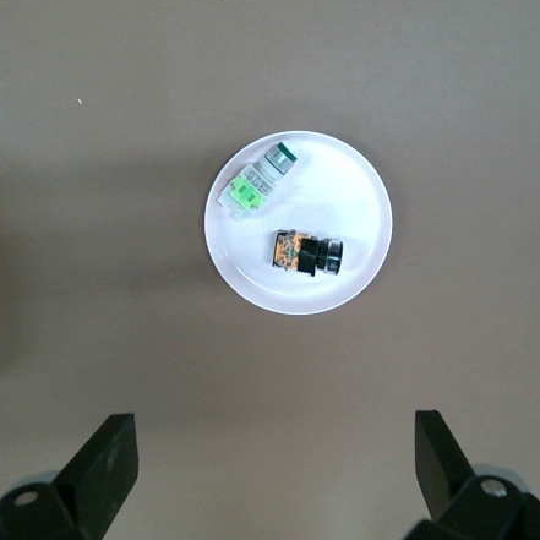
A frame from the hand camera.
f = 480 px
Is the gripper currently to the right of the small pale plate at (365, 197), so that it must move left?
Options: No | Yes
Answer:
No
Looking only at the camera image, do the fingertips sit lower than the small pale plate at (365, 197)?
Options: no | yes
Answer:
yes
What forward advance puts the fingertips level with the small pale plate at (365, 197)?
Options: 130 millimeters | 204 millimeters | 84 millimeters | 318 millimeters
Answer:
318 millimeters
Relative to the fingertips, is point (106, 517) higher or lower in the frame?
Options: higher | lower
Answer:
lower
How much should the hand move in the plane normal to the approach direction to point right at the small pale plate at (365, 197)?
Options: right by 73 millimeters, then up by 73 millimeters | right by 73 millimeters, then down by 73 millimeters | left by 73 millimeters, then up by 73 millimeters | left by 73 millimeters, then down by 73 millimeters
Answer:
right by 73 millimeters, then up by 73 millimeters
